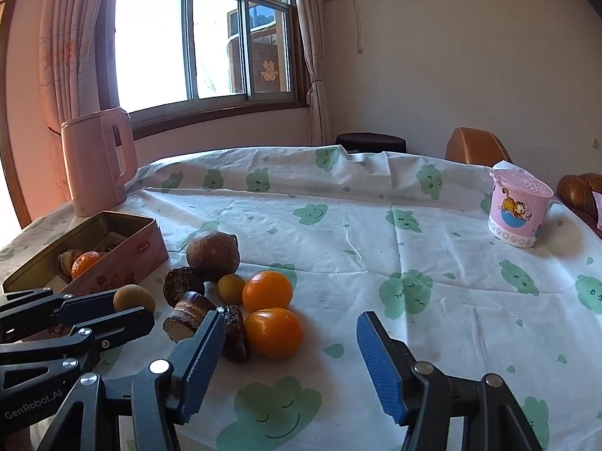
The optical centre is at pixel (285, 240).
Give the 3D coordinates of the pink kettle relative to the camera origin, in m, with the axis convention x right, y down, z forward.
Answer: (-0.397, -0.141, 0.407)
